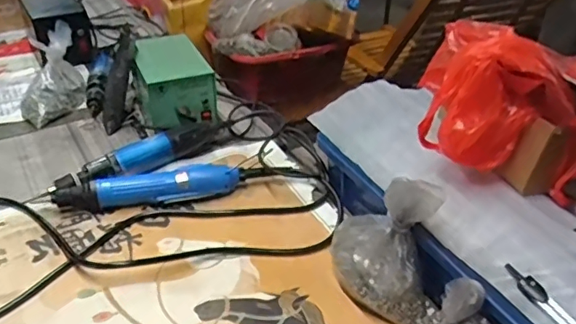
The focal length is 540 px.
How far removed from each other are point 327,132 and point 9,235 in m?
0.373

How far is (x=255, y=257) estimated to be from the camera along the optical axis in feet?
1.873

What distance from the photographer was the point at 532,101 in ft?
1.567

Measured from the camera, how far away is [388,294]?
1.616ft

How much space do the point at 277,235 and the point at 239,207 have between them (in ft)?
0.217

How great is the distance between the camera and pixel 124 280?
536mm

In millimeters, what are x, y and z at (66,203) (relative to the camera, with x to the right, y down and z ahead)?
(-253, 47, 619)

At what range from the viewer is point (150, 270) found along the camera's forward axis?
549 mm

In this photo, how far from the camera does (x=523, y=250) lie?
0.448m

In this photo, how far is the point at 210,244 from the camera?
59.0 centimetres

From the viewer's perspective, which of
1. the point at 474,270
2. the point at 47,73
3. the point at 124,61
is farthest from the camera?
the point at 47,73

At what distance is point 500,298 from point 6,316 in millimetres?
434

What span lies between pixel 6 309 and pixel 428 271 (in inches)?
15.60

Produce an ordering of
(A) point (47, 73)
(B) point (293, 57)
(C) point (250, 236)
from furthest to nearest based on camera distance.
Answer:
(B) point (293, 57), (A) point (47, 73), (C) point (250, 236)

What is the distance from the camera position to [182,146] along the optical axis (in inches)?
27.79

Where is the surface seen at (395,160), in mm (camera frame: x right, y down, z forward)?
(117, -2, 588)

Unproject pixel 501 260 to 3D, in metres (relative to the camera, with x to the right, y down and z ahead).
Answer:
(0.178, 0.082, 0.452)

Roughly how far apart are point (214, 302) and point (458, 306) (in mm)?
226

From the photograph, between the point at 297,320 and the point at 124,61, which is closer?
the point at 297,320

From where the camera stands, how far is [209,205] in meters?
0.653

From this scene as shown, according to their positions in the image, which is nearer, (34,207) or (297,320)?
(297,320)

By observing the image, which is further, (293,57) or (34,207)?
(293,57)

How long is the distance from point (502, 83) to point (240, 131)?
0.425 metres
